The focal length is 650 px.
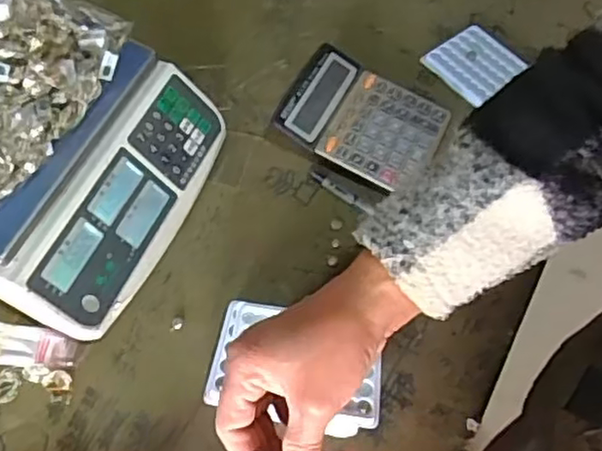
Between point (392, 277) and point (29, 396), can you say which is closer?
point (392, 277)

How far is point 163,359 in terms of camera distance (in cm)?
59.0

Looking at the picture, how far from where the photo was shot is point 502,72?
0.784 metres

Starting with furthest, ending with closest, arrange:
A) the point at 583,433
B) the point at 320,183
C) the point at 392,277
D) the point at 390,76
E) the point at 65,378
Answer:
the point at 390,76, the point at 320,183, the point at 65,378, the point at 583,433, the point at 392,277

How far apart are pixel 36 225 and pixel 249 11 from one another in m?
0.422

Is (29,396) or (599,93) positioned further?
(29,396)

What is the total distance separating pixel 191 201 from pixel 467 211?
359mm

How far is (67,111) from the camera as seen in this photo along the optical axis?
56.0 cm

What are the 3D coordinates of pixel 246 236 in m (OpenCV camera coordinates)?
(-0.057, 0.011, 0.659)

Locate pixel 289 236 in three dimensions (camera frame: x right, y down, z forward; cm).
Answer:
(-1.4, 1.2, 66.9)

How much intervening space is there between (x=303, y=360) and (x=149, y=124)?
36.0 cm

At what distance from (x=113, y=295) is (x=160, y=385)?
0.092 meters

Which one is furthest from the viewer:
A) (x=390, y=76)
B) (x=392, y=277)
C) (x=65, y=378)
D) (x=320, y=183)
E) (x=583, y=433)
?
(x=390, y=76)

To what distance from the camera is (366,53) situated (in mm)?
803

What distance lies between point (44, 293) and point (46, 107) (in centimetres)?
16.5

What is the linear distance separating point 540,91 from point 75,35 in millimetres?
401

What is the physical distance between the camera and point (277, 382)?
1.181ft

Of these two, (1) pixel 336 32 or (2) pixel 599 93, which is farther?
(1) pixel 336 32

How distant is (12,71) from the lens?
1.737ft

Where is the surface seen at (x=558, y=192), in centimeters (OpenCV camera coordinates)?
(13.6, -1.8, 36.3)

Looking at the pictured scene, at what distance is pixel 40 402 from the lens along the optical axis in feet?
1.833

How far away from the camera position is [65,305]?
0.550 meters

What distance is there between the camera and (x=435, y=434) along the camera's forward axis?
22.79 inches
